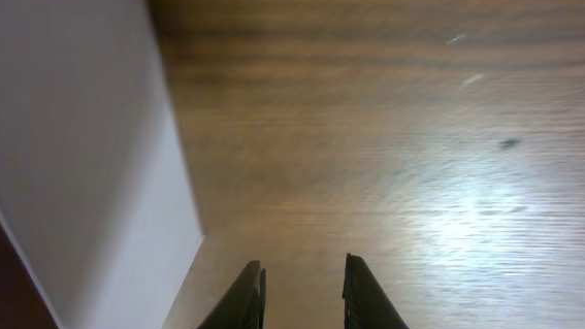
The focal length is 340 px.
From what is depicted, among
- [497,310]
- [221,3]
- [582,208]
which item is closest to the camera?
[221,3]

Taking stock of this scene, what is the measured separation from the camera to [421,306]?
0.666 feet

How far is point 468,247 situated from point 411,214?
0.132 feet

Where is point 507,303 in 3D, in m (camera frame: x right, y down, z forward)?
(0.128, 0.083, 0.200)

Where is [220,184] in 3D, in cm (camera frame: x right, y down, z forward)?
(-3.7, 1.0, 17.2)

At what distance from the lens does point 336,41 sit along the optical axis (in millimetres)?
142

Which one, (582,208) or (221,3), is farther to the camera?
(582,208)

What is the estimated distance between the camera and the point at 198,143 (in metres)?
0.164

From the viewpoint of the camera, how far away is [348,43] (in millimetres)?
142

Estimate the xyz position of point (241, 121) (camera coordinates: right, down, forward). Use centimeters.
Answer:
(-2.4, -2.1, 15.8)

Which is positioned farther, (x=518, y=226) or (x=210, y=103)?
(x=518, y=226)

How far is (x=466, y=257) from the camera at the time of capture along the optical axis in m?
0.187

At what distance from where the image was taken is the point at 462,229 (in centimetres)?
17.9

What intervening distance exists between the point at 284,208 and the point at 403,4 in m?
0.110

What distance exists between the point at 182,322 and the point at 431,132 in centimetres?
18.8

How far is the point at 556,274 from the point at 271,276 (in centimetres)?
16.2

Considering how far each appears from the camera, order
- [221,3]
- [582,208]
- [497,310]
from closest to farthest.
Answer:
[221,3]
[582,208]
[497,310]

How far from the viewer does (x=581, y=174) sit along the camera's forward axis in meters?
0.164

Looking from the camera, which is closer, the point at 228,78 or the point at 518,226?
the point at 228,78

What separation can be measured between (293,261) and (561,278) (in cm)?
15.3

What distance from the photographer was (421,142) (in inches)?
6.29

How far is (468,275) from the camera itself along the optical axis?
0.192 metres

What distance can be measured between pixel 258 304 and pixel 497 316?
19.1 centimetres
